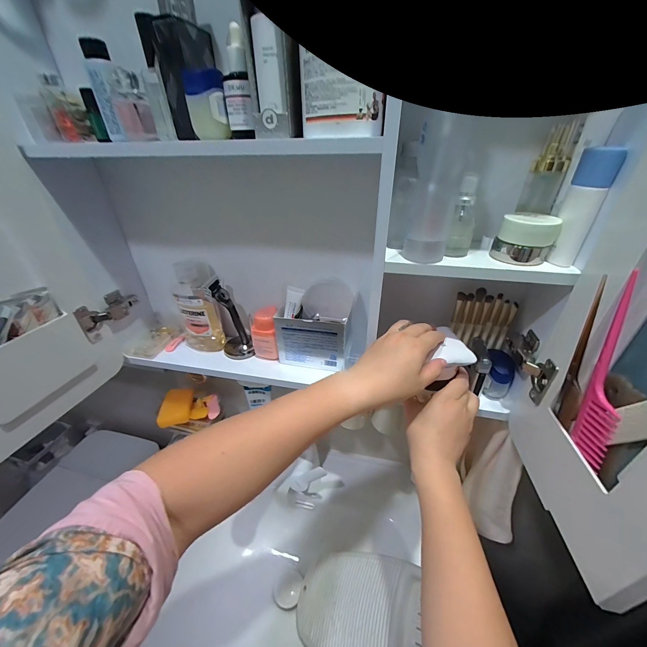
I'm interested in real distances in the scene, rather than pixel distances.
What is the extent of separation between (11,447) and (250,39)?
0.572 metres

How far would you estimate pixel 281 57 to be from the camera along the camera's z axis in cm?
25.9

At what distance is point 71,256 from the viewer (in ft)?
1.412

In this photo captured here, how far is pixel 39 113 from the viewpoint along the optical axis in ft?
1.183

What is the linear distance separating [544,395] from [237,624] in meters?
0.721

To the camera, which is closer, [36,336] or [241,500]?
[241,500]

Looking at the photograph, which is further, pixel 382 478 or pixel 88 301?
pixel 382 478

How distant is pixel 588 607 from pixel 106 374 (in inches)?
41.27

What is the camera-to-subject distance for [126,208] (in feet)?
1.679

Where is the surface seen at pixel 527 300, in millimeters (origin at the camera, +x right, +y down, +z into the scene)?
(288, -33, 397)

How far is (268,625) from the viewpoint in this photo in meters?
0.575

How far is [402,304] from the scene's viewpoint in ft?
1.696

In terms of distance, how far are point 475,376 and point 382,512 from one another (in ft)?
1.373

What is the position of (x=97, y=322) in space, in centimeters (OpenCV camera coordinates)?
(-38.1, -0.1, 47.3)

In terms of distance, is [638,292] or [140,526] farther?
[638,292]

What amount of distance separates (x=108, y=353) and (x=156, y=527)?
386 mm

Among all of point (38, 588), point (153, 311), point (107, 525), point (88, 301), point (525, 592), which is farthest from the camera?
point (525, 592)

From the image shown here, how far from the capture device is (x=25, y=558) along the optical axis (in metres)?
0.178

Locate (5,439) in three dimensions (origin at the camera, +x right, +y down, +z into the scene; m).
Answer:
(-0.422, 0.153, 0.373)

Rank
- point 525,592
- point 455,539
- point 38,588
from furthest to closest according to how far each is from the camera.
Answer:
point 525,592
point 455,539
point 38,588

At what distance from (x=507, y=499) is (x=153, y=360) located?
2.333 ft

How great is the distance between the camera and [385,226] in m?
0.311

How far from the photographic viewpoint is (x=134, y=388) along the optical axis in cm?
137.8
